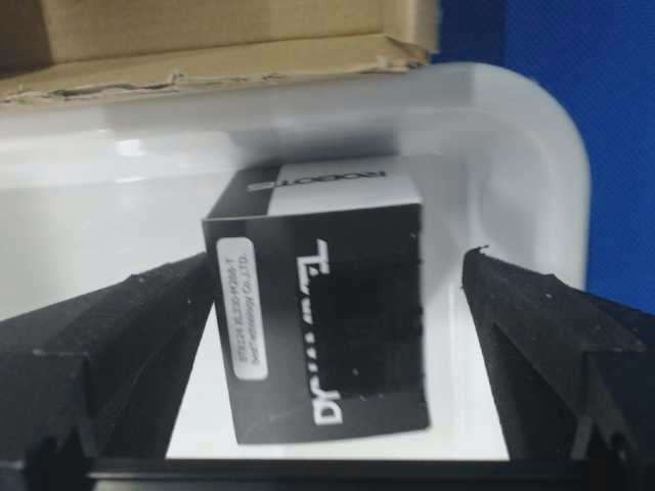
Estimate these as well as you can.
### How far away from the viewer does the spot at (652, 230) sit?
7.8 in

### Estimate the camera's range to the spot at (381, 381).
5.9 in

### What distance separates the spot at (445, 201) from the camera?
7.6 in

